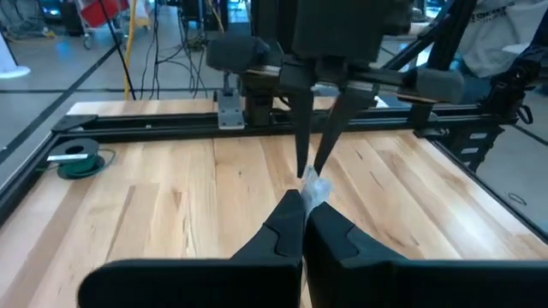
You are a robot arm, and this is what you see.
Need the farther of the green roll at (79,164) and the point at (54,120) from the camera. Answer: The point at (54,120) is further away.
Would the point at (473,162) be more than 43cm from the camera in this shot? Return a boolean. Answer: true
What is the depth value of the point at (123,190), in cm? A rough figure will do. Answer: Somewhere near 42cm.
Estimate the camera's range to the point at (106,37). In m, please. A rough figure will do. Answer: 3.25m from the camera.
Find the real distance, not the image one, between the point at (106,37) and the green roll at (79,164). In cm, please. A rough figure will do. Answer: It comes to 358cm.
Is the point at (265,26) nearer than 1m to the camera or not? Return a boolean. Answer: true
